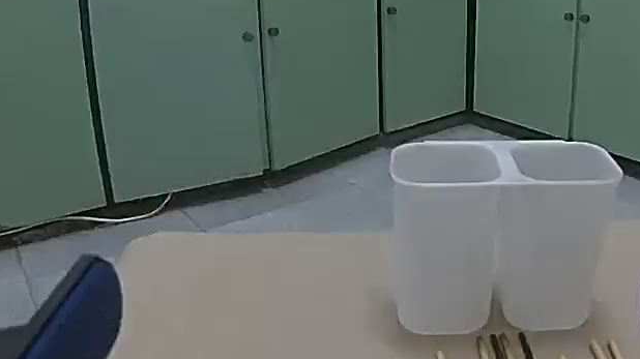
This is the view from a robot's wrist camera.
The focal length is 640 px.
Suppose a fan blew on the white twin-cup holder at (503, 221) from the side that faces the centre of the picture. Which way would it get pushed, right or left?
Right

If this photo were cropped to just its right half, would most of the white twin-cup holder at (503, 221) survive the crop?
Yes

